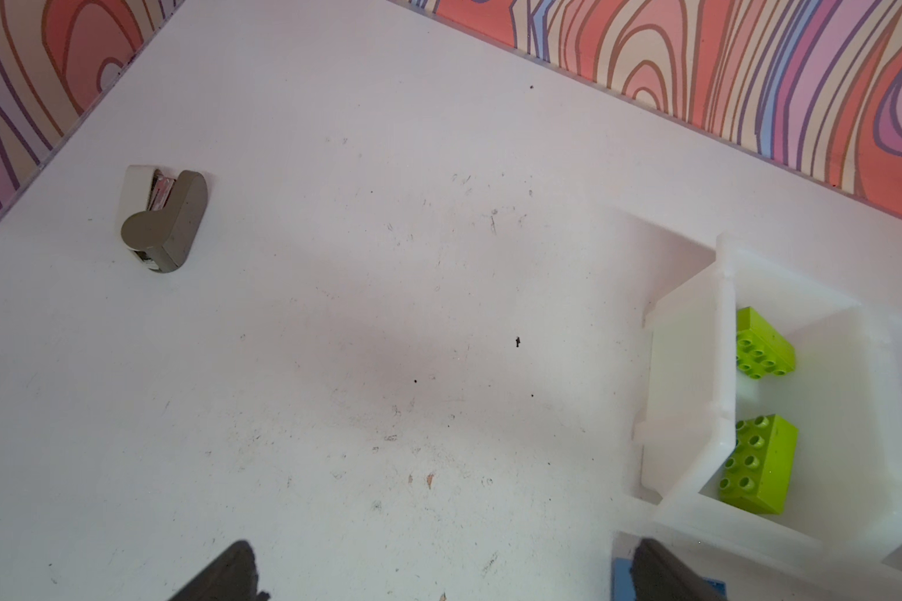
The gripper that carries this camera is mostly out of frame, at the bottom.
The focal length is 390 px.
In this image, is the green brick @ <757, 466> less than 59 centimeters from the tips of the fingers? True or false?
True.
